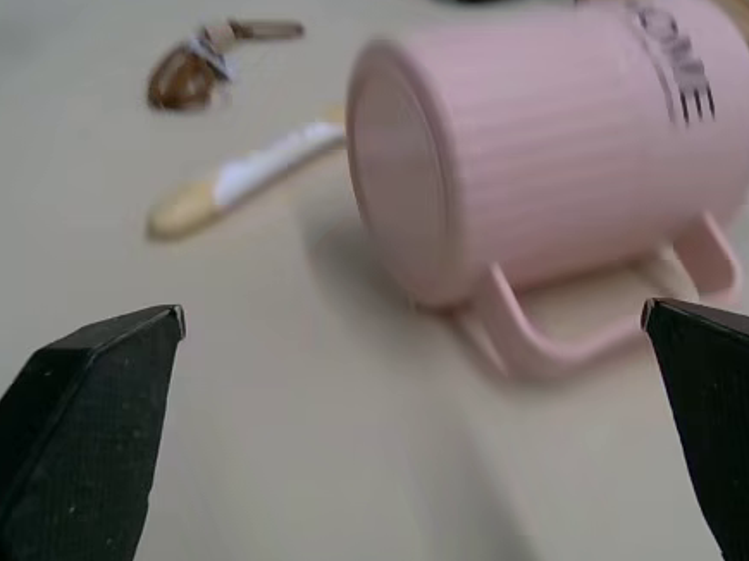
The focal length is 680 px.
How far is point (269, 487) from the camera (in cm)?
15.3
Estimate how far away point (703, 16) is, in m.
0.194
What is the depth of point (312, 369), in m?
0.185
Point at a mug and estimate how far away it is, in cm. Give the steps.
Position in the image: (553, 159)
Opposite edges: (533, 12), (594, 358)
Size in pixels = √((594 - 533)² + (358 - 12)²) = 351 px
True size ≈ 9.5 cm
Distance = focal length · true size / size in pixels = 680 · 9.5 / 351 = 18.4 cm
